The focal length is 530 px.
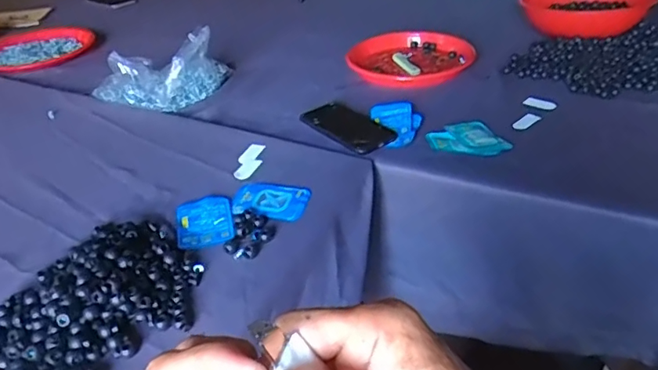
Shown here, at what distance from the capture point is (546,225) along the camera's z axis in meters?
0.670

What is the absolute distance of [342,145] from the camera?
2.595 feet

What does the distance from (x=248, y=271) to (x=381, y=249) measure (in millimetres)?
306

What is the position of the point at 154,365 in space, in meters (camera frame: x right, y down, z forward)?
(-0.068, 0.070, 0.207)

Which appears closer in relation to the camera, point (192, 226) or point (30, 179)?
point (192, 226)

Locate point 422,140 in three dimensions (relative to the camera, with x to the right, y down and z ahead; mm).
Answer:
(137, -65, 781)

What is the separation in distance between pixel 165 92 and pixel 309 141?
30.0 centimetres

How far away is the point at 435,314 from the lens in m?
0.840

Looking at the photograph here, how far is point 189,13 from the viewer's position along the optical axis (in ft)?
5.068

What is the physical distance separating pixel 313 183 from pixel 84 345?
13.15 inches

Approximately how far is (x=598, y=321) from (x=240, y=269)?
1.609 ft

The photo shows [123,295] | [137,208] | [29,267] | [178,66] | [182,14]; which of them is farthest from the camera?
[182,14]

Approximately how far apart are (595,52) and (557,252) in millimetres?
501

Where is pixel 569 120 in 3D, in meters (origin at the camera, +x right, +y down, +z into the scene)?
(0.369, -0.099, 0.818)

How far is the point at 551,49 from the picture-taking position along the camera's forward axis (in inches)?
38.99

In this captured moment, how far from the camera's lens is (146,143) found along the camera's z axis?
81.8 cm

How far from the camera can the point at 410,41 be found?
3.589 ft

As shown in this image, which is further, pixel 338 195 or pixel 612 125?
pixel 612 125

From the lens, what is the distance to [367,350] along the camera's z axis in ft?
0.670

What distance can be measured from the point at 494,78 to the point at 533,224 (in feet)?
1.115

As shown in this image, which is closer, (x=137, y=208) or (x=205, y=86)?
(x=137, y=208)

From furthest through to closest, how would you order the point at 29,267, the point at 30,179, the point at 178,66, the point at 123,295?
the point at 178,66 > the point at 30,179 > the point at 29,267 > the point at 123,295

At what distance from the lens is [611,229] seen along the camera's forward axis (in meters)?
0.614
